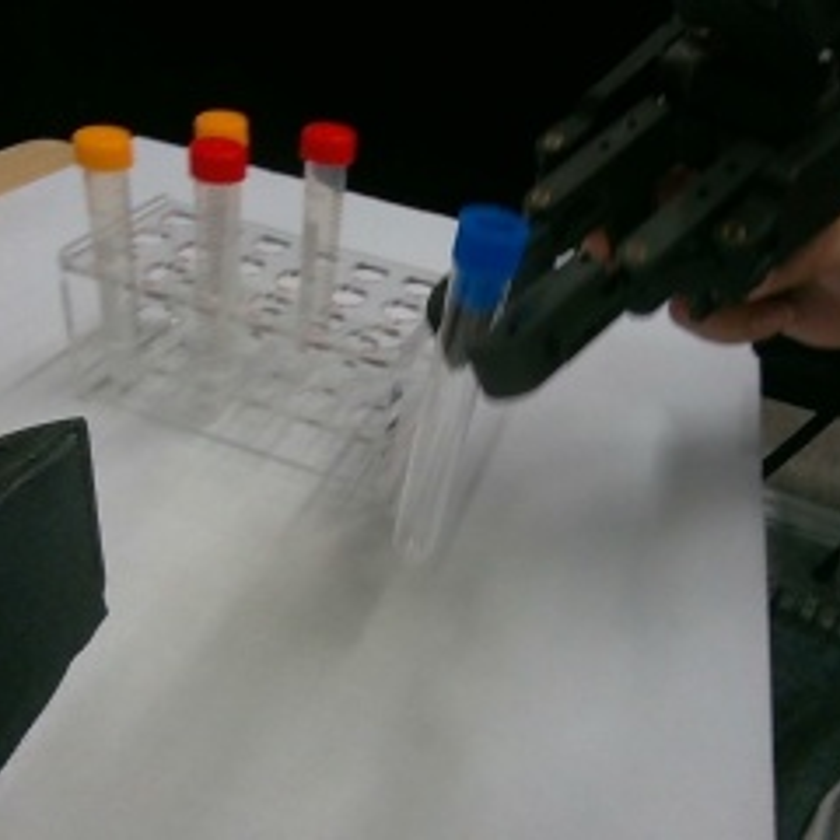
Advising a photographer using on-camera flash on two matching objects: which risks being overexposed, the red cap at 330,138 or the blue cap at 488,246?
the blue cap
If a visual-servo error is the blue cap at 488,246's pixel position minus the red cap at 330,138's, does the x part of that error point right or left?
right
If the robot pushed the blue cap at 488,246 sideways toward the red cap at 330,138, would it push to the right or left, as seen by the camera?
left
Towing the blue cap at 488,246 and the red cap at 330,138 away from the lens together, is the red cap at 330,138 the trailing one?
no
